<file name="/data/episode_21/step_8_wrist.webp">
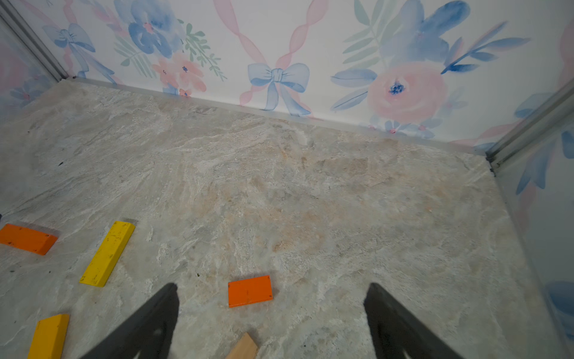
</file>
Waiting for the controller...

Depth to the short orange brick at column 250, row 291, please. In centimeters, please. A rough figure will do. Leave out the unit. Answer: 28
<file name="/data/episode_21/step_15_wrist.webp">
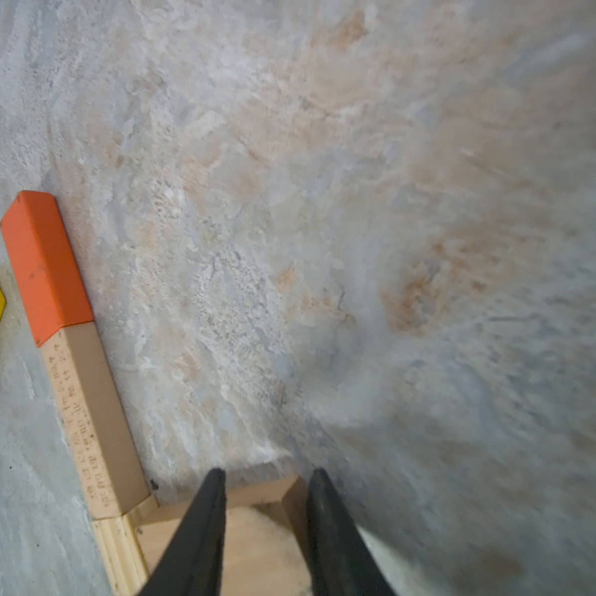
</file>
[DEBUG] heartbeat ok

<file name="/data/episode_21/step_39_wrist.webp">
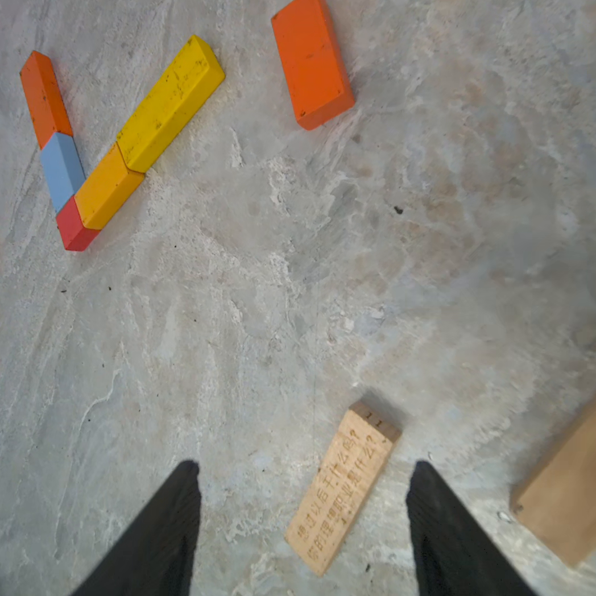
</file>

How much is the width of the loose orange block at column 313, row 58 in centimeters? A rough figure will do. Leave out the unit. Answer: 3
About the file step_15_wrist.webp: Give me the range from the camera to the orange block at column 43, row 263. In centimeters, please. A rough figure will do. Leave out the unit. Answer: 14
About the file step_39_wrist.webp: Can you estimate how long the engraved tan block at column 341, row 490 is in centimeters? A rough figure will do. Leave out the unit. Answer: 8
